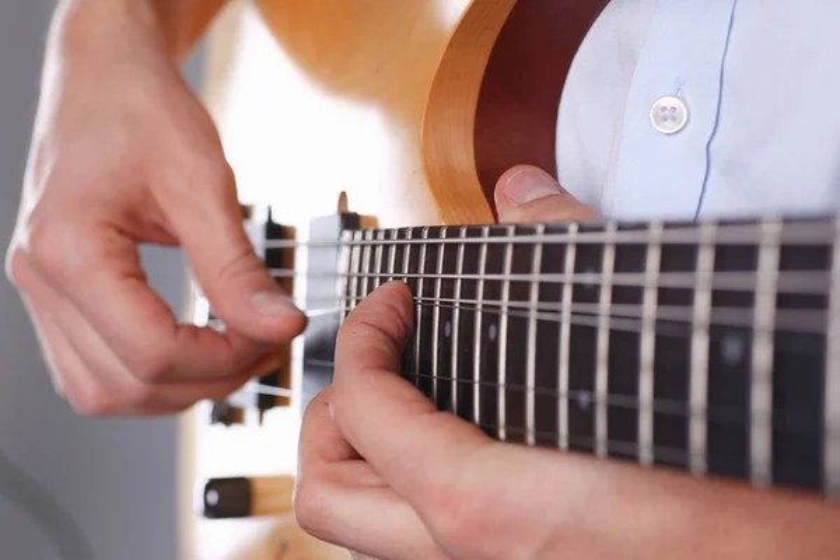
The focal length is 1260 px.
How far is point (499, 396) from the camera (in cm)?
31.3
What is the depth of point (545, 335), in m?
0.296
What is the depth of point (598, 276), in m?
0.278
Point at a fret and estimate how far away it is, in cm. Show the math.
Location: (832, 382)
Endpoints: (829, 494), (837, 220)
Apparent span = sqrt((837 - 829)^2 + (494 - 220)^2) = 274 px
Real span: about 5.2 cm
Depth = focal length * real span / apparent span = 1260 * 5.2 / 274 = 23.9 cm
